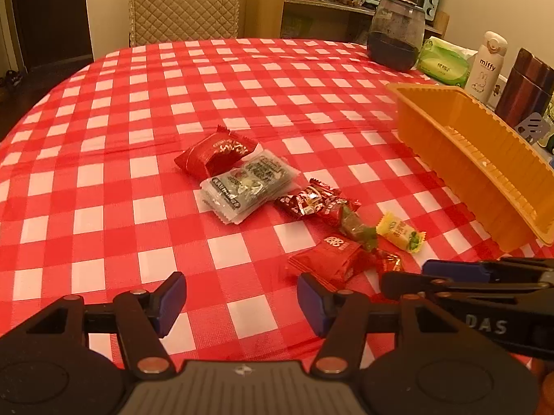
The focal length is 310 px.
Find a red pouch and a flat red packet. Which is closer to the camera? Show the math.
Red pouch: pixel (215, 151), depth ~ 26.3 cm
Flat red packet: pixel (326, 260), depth ~ 19.9 cm
Compare the depths: 19.9 < 26.3
Closer: flat red packet
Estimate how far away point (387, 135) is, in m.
0.362
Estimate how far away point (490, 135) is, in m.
0.348
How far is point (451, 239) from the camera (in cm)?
24.7
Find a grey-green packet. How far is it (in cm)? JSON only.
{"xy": [247, 185], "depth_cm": 24.8}
